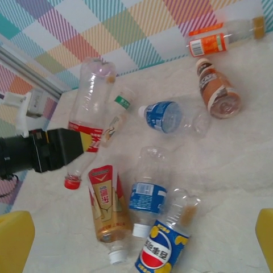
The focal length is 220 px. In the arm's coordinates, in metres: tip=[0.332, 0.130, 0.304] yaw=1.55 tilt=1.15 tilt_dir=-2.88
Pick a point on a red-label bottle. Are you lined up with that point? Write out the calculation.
Red-label bottle: pixel (87, 134)
Going straight down, the gripper lands at: (261, 268)
Offset right in the image ≈ -0.200 m
Offset up in the image ≈ 0.206 m
Image right, in the arm's axes = (cos(yaw), sin(yaw)) = (cos(1.55), sin(1.55)) = (0.021, 1.000)
Image up, in the arm's axes = (-sin(yaw), cos(yaw)) = (-1.000, 0.021)
Move = offset right · image right + offset up · image up = -0.200 · (0.021, 1.000) + 0.206 · (-1.000, 0.021) = (-0.210, -0.196) m
Goal = tip + move = (0.332, 0.130) + (-0.210, -0.196) = (0.122, -0.066) m
Distance to move = √((-0.210)² + (-0.196)²) = 0.287 m
Lined up (within 0.02 m)? 0.287 ≥ 0.02, so no
